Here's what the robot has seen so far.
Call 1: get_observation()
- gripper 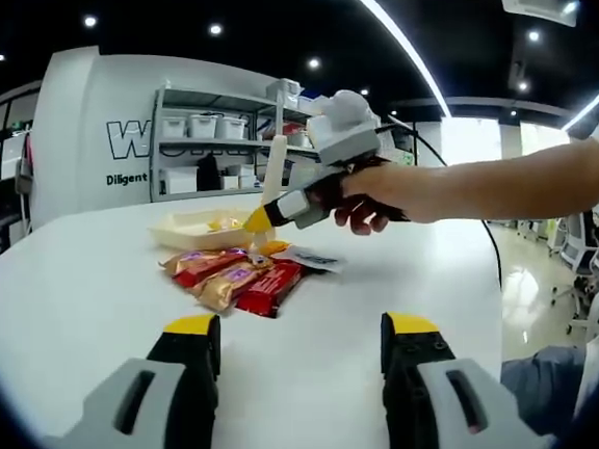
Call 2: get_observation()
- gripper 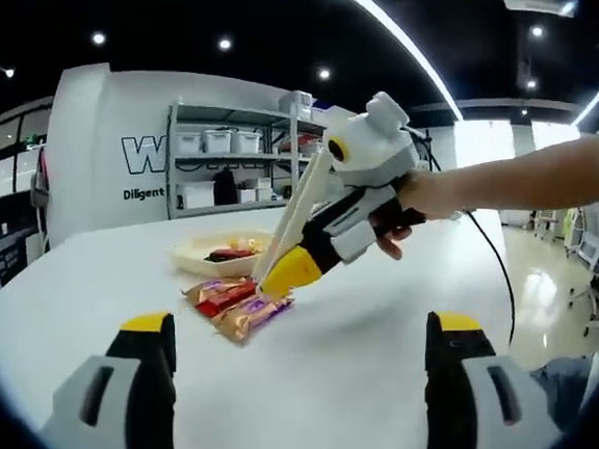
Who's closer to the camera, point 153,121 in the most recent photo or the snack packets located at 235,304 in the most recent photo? The snack packets located at 235,304 in the most recent photo
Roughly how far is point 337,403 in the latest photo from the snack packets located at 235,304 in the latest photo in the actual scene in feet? 0.4 ft
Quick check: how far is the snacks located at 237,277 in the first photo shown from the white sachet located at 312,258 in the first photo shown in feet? 0.3 ft
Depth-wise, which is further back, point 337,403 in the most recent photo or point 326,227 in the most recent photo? Point 326,227 in the most recent photo
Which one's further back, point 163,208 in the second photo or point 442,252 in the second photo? Point 163,208 in the second photo
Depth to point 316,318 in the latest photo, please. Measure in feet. 0.7 ft
